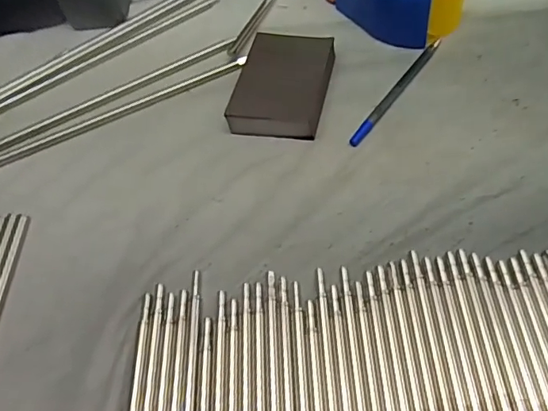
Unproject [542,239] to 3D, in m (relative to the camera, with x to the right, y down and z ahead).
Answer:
(0.179, 0.023, 0.319)

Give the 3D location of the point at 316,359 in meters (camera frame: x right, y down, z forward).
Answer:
(0.026, 0.091, 0.306)

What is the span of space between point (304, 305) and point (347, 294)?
0.091 feet

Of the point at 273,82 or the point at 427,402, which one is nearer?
the point at 427,402

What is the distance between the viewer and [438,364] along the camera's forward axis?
28.9cm

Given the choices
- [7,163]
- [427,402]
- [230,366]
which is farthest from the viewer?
[7,163]

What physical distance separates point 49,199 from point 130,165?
2.45 inches

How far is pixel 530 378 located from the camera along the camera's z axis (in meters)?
0.273

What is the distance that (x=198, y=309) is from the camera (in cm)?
34.3

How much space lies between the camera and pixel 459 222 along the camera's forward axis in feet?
1.111

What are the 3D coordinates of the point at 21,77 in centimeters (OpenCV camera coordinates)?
(-22.4, -11.7, 50.6)

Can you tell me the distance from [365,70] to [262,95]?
101 mm

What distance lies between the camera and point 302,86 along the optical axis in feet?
1.307

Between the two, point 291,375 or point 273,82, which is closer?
point 291,375

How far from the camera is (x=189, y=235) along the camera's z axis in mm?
375

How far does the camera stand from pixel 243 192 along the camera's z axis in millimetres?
387

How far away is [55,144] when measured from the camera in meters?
0.458

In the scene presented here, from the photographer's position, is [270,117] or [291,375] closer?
[291,375]

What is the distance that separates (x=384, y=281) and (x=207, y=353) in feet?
0.383

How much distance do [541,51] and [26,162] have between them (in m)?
0.441

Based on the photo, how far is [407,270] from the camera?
32.5 cm

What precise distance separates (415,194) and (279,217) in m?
0.098

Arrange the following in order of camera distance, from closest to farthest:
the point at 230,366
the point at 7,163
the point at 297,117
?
the point at 230,366 → the point at 297,117 → the point at 7,163
